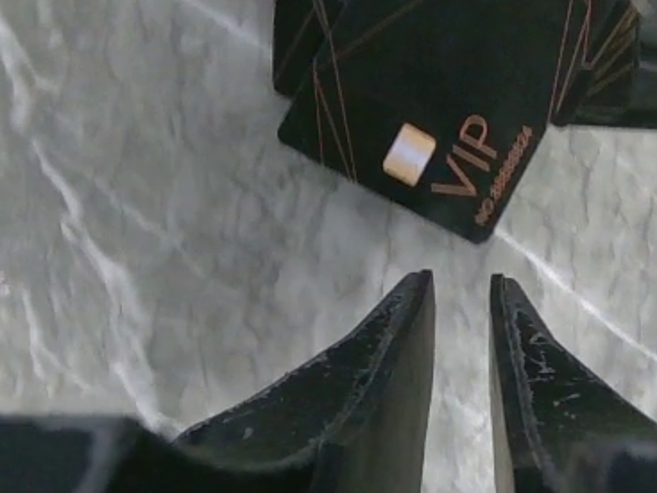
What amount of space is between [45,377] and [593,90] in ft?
0.458

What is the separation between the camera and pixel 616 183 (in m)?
0.189

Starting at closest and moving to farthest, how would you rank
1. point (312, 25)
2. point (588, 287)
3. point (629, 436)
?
point (629, 436) < point (312, 25) < point (588, 287)

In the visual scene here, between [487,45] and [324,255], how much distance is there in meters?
0.061

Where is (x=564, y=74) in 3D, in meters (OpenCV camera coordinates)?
(0.055, -0.040, 0.174)

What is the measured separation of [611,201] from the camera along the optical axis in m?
0.189

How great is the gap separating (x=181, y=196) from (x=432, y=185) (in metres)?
0.055

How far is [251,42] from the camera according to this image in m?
0.177

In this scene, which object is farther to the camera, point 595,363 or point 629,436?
point 595,363

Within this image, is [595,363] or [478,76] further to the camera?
[595,363]

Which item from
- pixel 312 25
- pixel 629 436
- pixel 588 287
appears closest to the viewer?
pixel 629 436

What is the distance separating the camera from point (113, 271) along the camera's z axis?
0.596 feet

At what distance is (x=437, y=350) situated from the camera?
0.627 ft

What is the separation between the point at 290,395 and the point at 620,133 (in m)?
0.132

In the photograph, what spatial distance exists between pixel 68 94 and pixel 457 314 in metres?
0.100

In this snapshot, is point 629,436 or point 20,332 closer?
point 629,436

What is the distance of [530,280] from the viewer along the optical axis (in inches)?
7.51

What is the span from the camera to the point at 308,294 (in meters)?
0.186

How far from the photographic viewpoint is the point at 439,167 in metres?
0.174

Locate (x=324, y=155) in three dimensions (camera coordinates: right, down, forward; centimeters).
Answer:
(0.0, -2.0, 17.2)

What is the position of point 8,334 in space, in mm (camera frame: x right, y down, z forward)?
(-66, 18, 182)

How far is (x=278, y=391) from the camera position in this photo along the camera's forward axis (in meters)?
0.092
